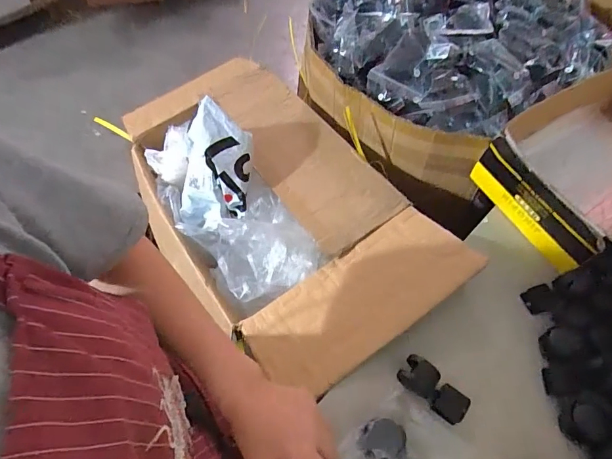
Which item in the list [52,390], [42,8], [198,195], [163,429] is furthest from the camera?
[42,8]

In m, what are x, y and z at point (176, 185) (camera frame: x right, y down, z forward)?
(-0.256, -0.088, 0.806)

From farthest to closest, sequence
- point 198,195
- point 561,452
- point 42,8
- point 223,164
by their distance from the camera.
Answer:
point 42,8 → point 198,195 → point 223,164 → point 561,452

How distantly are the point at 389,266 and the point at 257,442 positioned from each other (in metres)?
0.29

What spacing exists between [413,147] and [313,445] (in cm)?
47.8

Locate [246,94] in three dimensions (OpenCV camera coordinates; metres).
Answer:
(-0.132, -0.302, 0.904)

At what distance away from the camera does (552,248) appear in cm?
57.4

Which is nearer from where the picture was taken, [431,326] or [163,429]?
[163,429]

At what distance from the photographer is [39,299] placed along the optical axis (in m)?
0.20

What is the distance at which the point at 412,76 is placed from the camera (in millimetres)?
667

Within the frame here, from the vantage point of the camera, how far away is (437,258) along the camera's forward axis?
562mm

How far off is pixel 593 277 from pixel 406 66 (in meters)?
0.41

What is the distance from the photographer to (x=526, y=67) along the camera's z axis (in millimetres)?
676

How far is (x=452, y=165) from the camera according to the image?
2.247 feet

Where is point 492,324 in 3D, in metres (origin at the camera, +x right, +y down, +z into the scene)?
(0.248, 0.126, 0.539)

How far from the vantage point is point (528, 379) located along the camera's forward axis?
0.50 m

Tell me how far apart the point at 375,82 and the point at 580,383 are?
521mm

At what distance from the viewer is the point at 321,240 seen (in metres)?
0.64

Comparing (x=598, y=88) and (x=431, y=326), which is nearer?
(x=431, y=326)

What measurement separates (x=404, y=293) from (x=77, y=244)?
1.290ft

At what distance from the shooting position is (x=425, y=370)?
1.570 ft

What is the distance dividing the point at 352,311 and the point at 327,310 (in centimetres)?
3.5

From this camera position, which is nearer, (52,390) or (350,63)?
(52,390)
